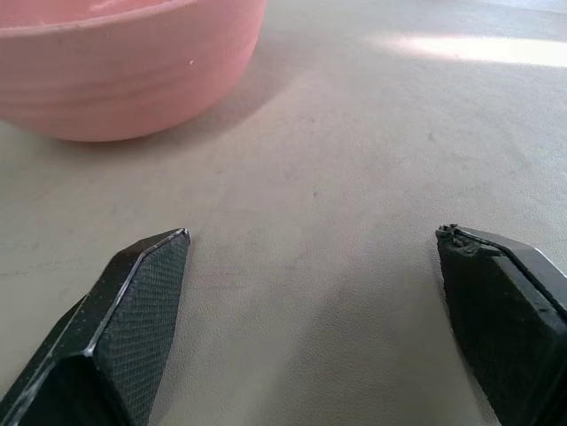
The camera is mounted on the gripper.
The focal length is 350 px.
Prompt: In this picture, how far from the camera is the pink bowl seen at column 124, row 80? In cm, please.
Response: 10.3cm

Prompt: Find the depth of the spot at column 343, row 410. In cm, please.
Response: 7.8cm

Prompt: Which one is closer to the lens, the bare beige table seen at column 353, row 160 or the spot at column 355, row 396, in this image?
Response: The spot at column 355, row 396

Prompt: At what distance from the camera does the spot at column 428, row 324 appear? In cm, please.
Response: 9.1cm

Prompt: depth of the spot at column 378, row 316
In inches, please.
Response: 3.6in

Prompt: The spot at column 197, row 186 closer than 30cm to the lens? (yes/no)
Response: Yes

